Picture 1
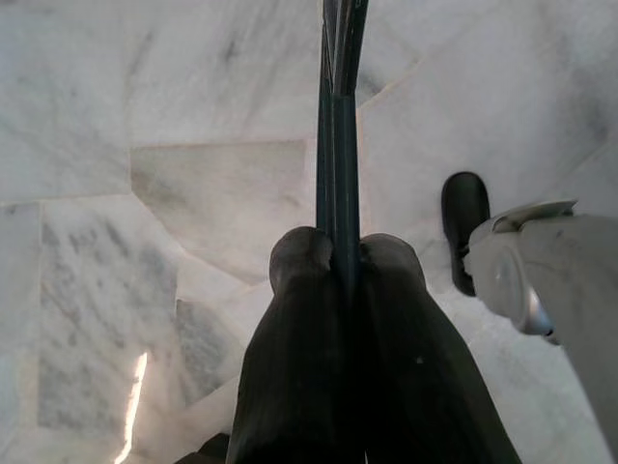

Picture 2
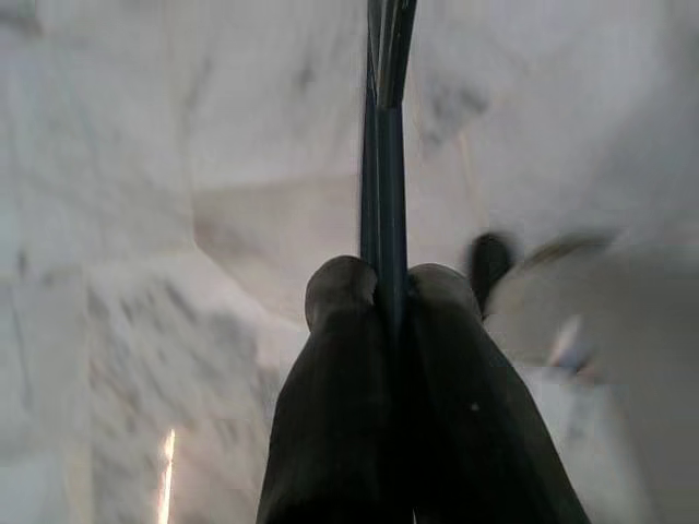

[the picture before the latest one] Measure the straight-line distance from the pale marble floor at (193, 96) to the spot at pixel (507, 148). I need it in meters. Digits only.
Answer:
0.522
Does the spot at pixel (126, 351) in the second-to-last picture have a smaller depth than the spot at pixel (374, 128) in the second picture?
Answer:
no
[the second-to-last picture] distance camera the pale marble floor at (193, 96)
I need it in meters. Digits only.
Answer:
0.680
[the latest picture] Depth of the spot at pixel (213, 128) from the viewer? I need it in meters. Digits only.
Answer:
0.670
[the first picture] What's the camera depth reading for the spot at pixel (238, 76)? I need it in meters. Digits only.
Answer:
0.659
